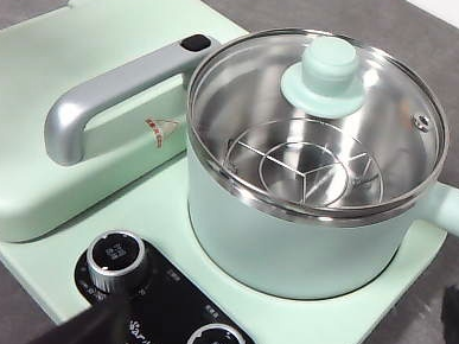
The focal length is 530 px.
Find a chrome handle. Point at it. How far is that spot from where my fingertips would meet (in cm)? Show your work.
Where the fingertips would meet: at (290, 306), depth ≈ 12.3 cm
Chrome handle: at (114, 86), depth ≈ 33.5 cm
Forward = object depth − fingertip depth = 33.5 − 12.3 = 21.2 cm
Right of the fingertips ≈ -10.8 cm
Down from the fingertips ≈ -8.8 cm
Distance = √(forward² + right² + down²) = √(21.2² + (-10.8)² + (-8.8)²) = 25.4 cm
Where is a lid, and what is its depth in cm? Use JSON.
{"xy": [319, 129], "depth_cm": 36.4}
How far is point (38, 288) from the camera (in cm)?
31.7
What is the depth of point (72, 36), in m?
0.424
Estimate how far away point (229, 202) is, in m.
0.288
